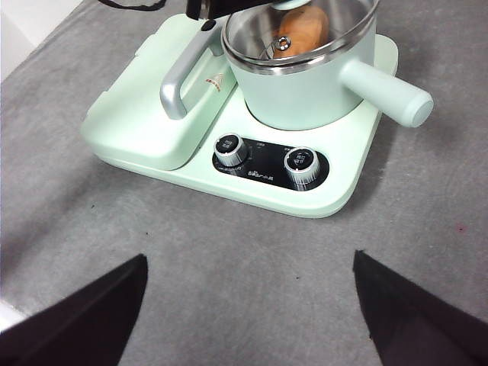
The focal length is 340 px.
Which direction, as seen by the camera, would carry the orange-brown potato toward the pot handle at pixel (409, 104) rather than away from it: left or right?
right

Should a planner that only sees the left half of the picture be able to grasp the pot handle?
no

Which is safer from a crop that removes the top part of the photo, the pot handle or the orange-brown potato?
the pot handle

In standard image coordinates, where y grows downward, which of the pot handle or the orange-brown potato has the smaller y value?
the orange-brown potato

